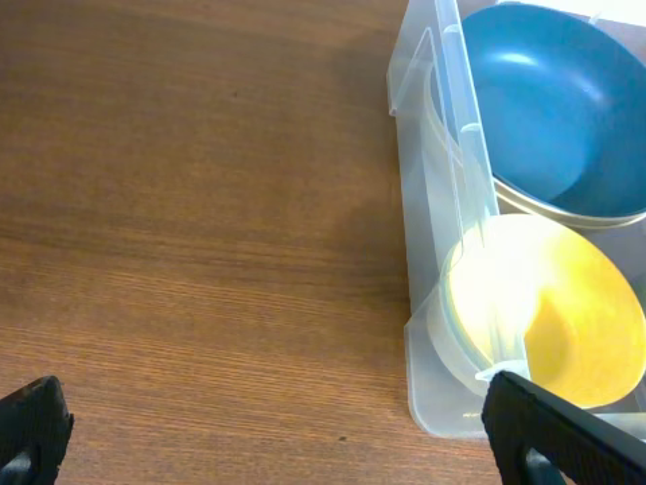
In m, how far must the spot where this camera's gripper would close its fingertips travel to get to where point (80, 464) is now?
0.21

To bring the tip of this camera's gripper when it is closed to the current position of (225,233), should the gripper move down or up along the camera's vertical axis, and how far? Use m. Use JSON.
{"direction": "up", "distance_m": 0.041}

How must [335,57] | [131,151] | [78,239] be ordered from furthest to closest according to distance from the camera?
[335,57] > [131,151] > [78,239]

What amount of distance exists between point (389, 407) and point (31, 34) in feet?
1.45

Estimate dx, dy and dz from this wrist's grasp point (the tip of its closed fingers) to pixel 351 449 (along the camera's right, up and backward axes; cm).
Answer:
(2.8, -9.4, -17.9)

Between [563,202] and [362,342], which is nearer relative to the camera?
[362,342]

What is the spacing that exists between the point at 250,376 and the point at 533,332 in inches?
7.81

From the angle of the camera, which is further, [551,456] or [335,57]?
[335,57]

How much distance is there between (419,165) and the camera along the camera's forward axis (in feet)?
1.11

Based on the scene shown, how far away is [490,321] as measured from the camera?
0.18 metres

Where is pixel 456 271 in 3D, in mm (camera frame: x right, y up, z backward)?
(78, -17, -265)

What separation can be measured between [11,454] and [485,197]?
203 mm

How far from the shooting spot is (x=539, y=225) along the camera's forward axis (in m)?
0.30

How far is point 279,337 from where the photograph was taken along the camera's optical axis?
0.30 m

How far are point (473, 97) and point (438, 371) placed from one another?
6.97 inches

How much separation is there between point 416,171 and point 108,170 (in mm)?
239

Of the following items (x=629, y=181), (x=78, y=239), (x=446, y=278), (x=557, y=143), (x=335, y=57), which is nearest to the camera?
(x=446, y=278)

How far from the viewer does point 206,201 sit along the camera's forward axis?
334 millimetres

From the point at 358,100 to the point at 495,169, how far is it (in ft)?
0.46

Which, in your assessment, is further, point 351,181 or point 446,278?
point 351,181

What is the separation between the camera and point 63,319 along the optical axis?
26.8cm

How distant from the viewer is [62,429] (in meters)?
0.09

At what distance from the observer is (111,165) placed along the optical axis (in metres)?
0.33

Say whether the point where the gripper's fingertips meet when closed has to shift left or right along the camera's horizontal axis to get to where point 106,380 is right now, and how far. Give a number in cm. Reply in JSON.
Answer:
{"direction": "left", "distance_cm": 12.4}

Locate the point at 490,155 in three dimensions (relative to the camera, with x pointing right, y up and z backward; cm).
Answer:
(14.2, 7.4, -38.8)

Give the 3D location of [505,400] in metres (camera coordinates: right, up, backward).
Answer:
(0.037, -0.032, -0.092)

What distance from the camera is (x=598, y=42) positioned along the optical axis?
15.82 inches
